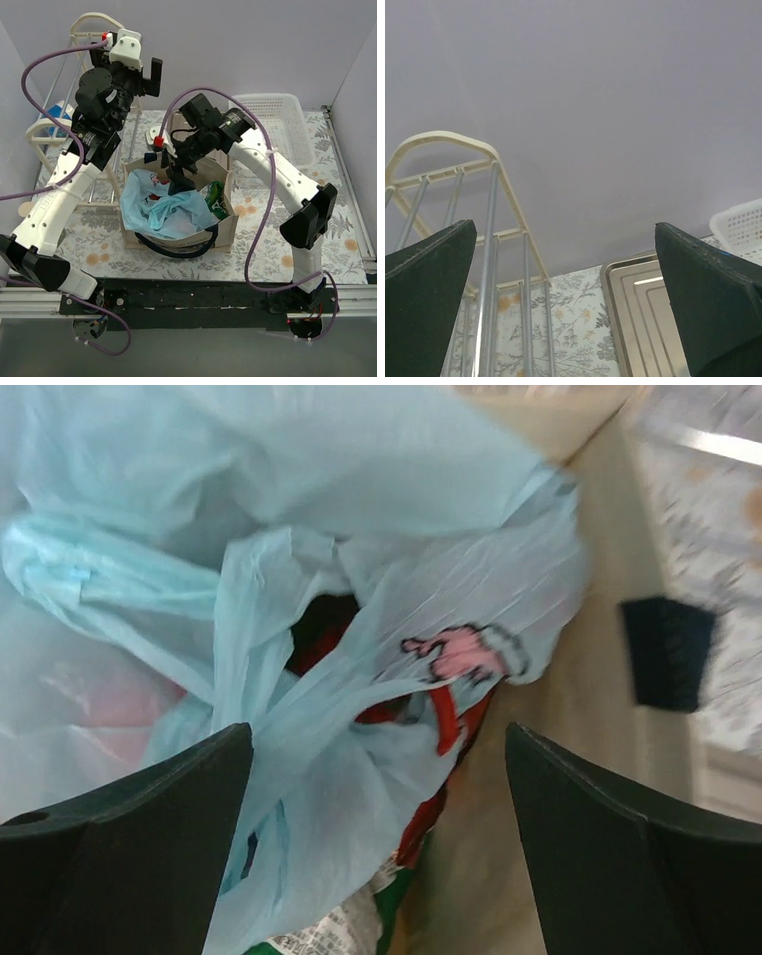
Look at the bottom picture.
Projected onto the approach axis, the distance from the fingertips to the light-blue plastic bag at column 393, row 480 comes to 67mm.
